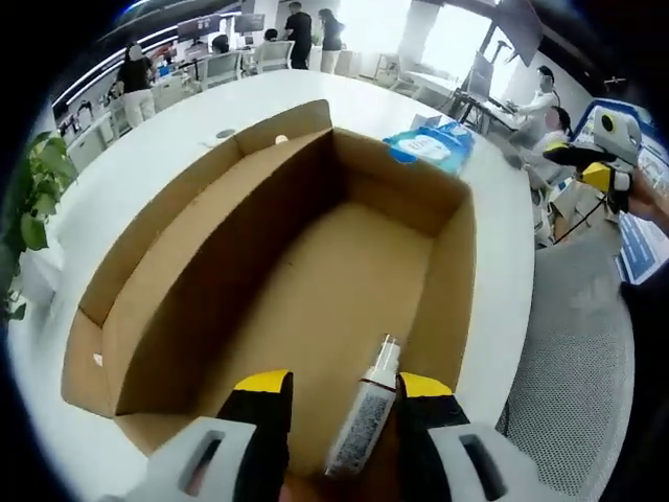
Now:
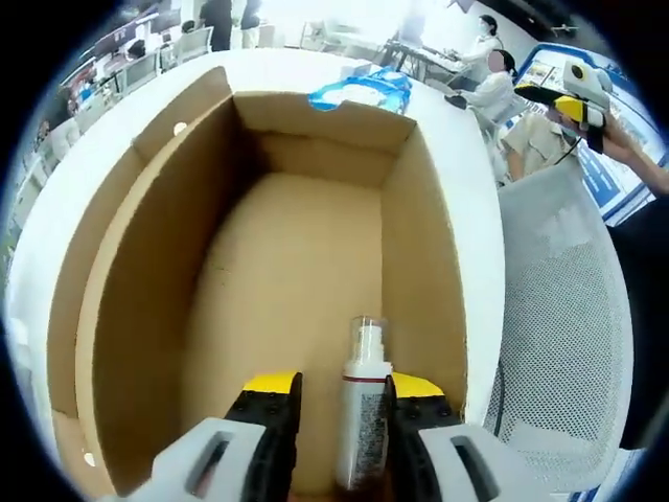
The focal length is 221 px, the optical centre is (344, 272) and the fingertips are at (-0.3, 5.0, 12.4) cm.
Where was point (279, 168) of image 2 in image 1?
[358, 199]
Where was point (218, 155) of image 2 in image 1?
[312, 175]
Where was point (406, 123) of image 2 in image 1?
[462, 187]
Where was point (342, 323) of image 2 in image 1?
[376, 338]
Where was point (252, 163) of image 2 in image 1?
[334, 189]
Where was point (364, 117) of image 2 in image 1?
[431, 176]
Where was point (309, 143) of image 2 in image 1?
[385, 185]
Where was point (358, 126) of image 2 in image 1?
[425, 181]
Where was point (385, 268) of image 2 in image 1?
[420, 304]
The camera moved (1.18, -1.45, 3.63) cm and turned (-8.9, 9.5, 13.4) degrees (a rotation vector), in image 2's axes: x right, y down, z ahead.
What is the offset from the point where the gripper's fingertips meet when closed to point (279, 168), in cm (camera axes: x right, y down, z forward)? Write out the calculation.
In image 1: (358, 199)
Lens distortion: too large to triangulate
Depth ≈ 19.3 cm
Right of the camera ≈ -6.4 cm
Down from the camera ≈ -10.2 cm
Offset = (right, down, depth) − fingertips = (-6.4, -10.2, 19.3) − (-0.3, 5.0, 12.4) = (-6.1, -15.2, 6.9) cm
If I closed now, would that point be between the fingertips? no
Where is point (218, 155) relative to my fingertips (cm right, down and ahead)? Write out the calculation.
In image 1: (312, 175)
Lens distortion: too large to triangulate
Depth ≈ 13.7 cm
Right of the camera ≈ -10.1 cm
Down from the camera ≈ -9.4 cm
Offset = (right, down, depth) − fingertips = (-10.1, -9.4, 13.7) − (-0.3, 5.0, 12.4) = (-9.8, -14.4, 1.3) cm
If I closed now, would that point be between the fingertips? no
